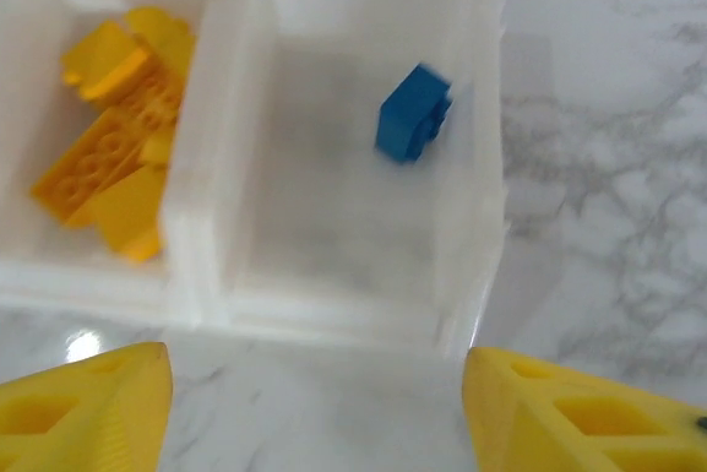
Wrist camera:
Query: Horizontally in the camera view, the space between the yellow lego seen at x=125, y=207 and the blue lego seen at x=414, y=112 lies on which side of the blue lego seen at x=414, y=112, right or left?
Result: left
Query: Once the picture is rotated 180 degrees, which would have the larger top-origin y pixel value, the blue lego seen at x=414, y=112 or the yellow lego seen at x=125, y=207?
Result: the blue lego
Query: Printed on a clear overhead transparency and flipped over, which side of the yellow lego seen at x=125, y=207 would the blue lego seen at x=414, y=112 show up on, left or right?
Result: left
